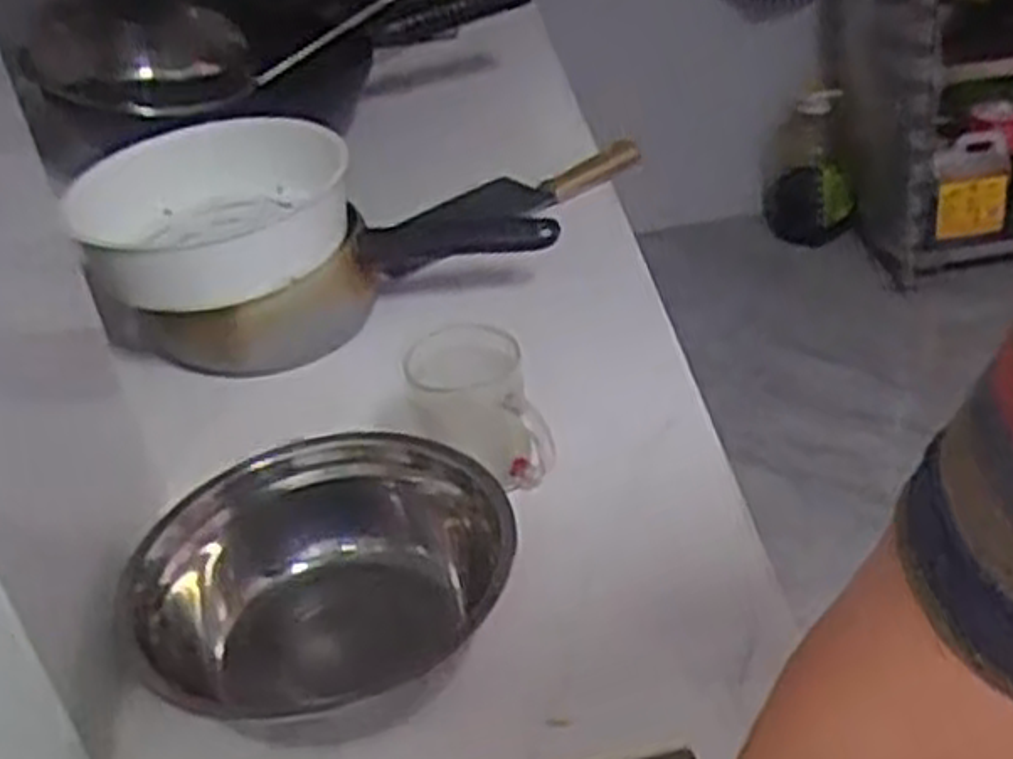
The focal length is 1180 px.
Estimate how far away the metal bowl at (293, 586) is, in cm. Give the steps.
Opposite edges: (118, 584), (506, 584)
Real span ≈ 21.5 cm
Apparent span = 506 − 118 = 388 px
Distance from the camera = focal length × real span ÷ apparent span = 1180 × 21.5 ÷ 388 = 65.4 cm
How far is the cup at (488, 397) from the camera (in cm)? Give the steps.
Opposite edges: (451, 324), (509, 491)
Real span ≈ 11.5 cm
Apparent span = √((509 − 451)² + (491 − 324)²) = 177 px
Distance from the camera = focal length × real span ÷ apparent span = 1180 × 11.5 ÷ 177 = 76.7 cm
